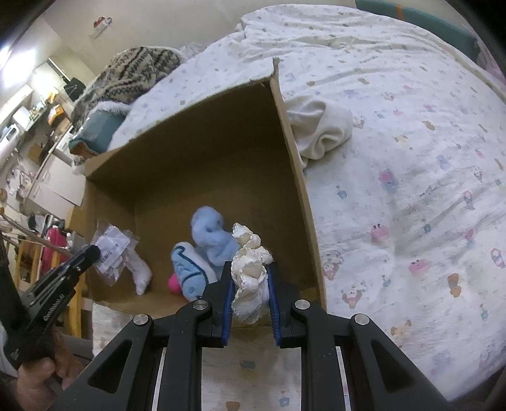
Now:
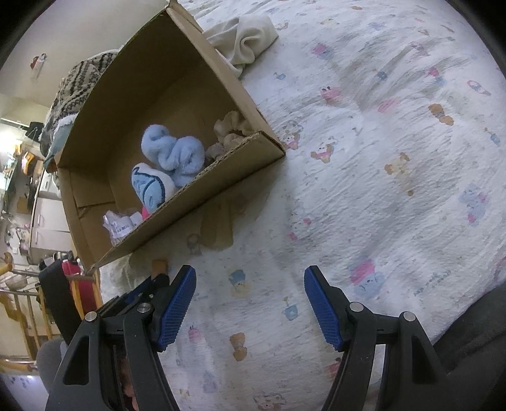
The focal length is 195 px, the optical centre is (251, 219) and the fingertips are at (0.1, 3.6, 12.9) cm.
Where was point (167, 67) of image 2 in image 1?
[239, 136]
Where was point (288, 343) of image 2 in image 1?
out of view
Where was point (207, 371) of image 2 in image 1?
out of view
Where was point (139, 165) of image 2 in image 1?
[184, 244]
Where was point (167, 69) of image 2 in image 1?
[237, 137]
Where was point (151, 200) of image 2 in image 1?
[192, 290]
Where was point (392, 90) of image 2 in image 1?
[429, 245]
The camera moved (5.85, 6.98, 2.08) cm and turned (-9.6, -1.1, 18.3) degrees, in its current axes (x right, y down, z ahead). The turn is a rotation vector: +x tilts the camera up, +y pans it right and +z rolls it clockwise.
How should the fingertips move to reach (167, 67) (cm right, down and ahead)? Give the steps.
Same point in image 1: (239, 136)
Lens distortion: too large to triangulate
Depth by eye ≈ 17.2 cm
Right of the camera ≈ -10.5 cm
Down from the camera ≈ -19.0 cm
Offset = (right, down, depth) - fingertips = (-10.5, -19.0, 17.2) - (0.1, 3.6, 12.9) = (-10.6, -22.6, 4.3) cm
Is that point where the fingertips would close? no
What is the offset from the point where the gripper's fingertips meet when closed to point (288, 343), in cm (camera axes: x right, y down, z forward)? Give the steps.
Same point in image 1: out of view, so can't triangulate
Depth by eye ≈ 12.6 cm
Right of the camera ≈ 2.8 cm
Down from the camera ≈ 9.5 cm
Offset = (right, down, depth) - fingertips = (2.8, 9.5, 12.6) - (0.1, 3.6, 12.9) = (2.7, 5.9, -0.3) cm
Is that point where the fingertips would close? no
